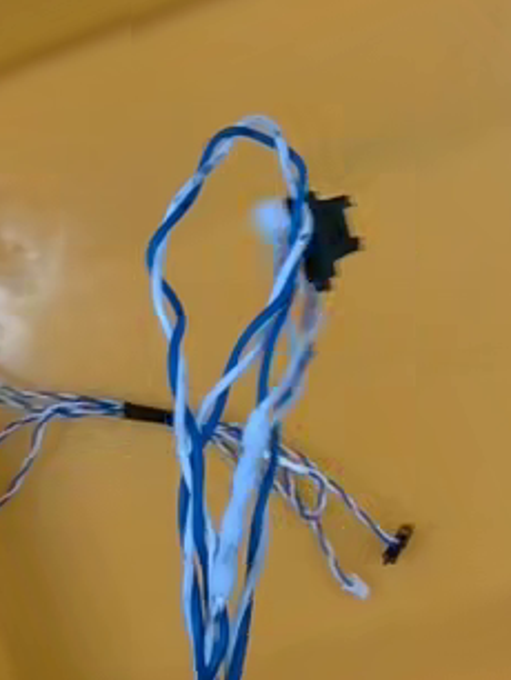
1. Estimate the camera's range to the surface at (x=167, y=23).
29.2 cm.
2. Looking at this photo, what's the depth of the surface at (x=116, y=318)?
29.6 cm.
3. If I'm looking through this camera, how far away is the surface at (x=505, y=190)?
28.5 cm.
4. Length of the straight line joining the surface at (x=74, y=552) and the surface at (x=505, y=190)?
18.8 cm.
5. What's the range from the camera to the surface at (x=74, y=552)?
30.2 cm.
